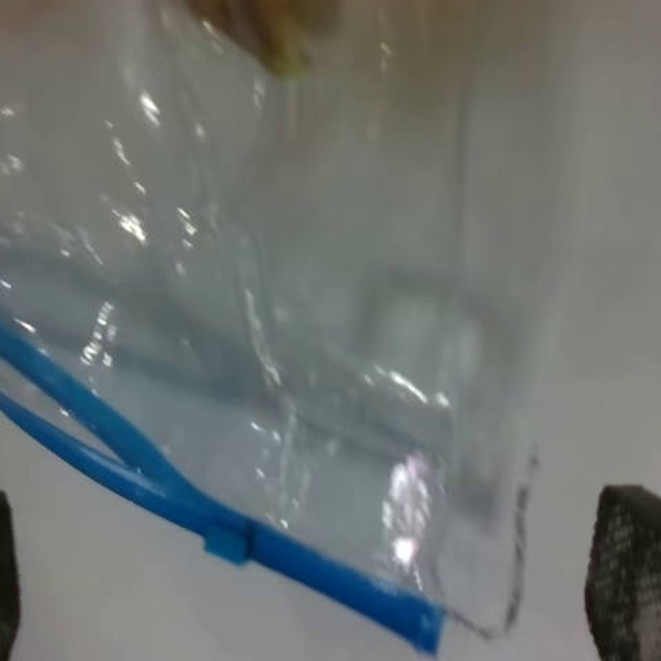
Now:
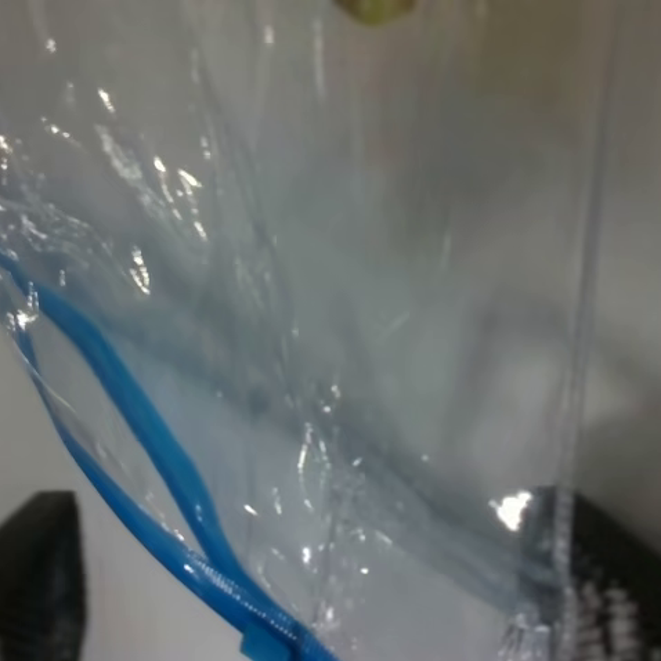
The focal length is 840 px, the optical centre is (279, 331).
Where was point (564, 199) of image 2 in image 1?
[423, 200]
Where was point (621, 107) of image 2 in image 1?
[458, 137]
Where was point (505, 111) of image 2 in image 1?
[379, 140]
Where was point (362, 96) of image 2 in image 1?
[271, 129]
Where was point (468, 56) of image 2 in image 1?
[351, 102]
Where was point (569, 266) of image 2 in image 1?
[428, 245]
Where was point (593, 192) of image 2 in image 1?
[442, 194]
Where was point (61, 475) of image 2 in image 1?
out of view
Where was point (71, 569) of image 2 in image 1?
on the gripper
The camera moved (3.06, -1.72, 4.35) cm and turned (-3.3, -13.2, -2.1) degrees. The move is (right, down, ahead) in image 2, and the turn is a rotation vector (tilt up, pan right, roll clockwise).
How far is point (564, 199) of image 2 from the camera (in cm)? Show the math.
In image 1: (423, 200)
Lens distortion: small
Without the rotation = (423, 200) rotated by (3.3, 13.2, 2.1) degrees = (643, 148)
Disparity in x = 643 − 564 = 79 px
Pixels from centre = 643 − 279 = 364 px
Depth = (focal length × move right − pixels from centre × move ahead) / disparity = (840 × 3.06 − 364 × 4.35) / 79 = (2570.4 − 1583.4) / 79 = 987 / 79 = 12.5 cm
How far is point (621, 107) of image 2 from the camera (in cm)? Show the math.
In image 1: (458, 137)
Lens distortion: small
Without the rotation = (458, 137) rotated by (3.3, 13.2, 2.1) degrees = (689, 78)
Disparity in x = 689 − 621 = 68 px
Pixels from centre = 689 − 279 = 410 px
Depth = (focal length × move right − pixels from centre × move ahead) / disparity = (840 × 3.06 − 410 × 4.35) / 68 = (2570.4 − 1783.5) / 68 = 786.9 / 68 = 11.6 cm
